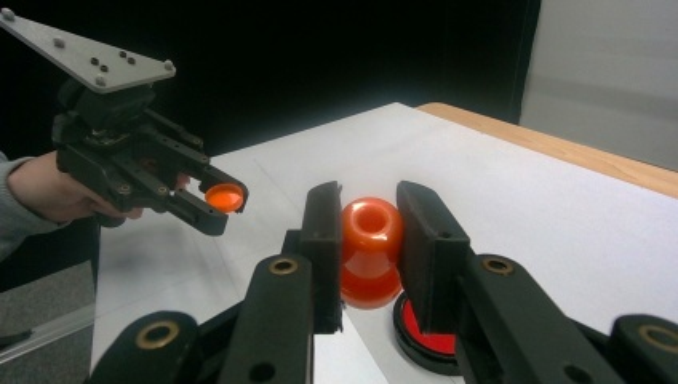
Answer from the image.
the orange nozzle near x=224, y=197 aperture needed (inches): 1.1
